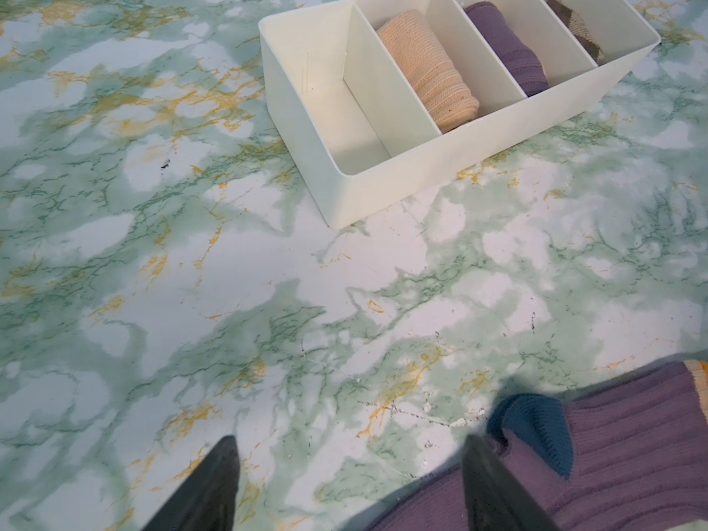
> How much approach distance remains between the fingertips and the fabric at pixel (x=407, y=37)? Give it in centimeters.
21.3
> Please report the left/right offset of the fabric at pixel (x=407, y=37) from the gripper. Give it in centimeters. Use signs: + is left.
-4.4
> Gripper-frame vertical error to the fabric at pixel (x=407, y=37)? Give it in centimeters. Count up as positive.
10.5
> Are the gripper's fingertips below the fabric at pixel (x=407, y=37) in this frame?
yes
